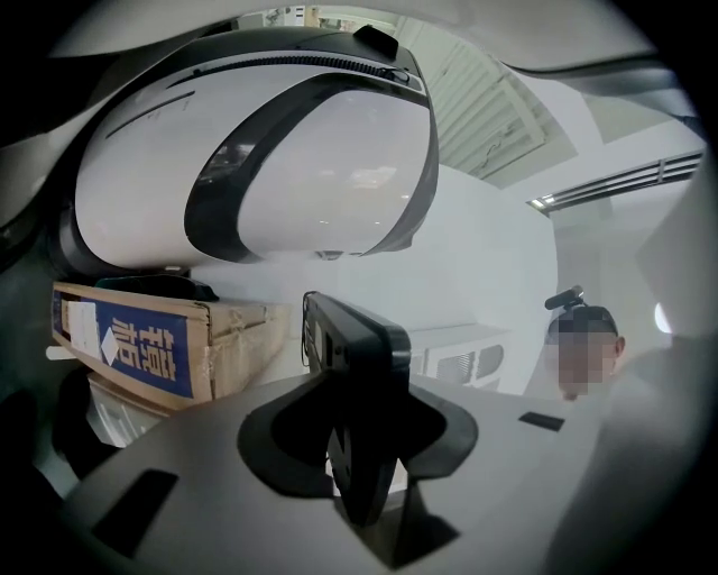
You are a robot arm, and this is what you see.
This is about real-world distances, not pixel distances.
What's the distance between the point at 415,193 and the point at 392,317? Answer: Approximately 0.693 metres
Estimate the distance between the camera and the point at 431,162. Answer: Approximately 0.252 metres
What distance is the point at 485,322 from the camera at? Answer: Approximately 1.030 metres
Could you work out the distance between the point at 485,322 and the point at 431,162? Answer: Approximately 1.195 metres
